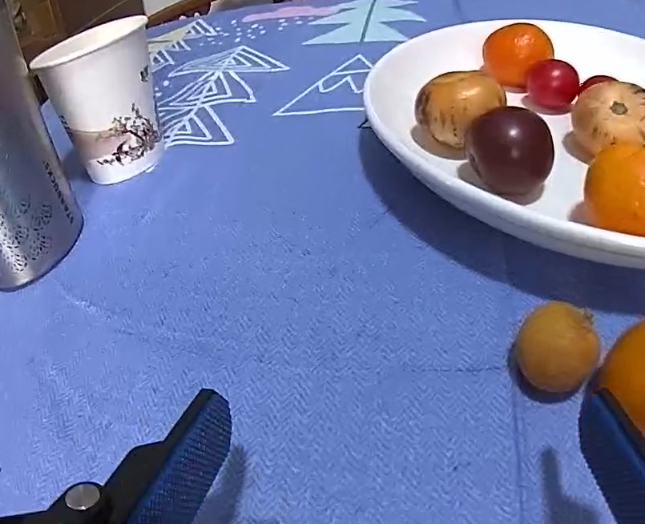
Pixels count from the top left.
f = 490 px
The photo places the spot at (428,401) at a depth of 151 millimetres.
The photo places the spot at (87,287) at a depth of 214 millimetres.
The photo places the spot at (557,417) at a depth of 137 millimetres.
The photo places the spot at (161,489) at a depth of 82 millimetres.
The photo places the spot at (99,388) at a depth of 171 millimetres.
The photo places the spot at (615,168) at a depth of 151 millimetres.
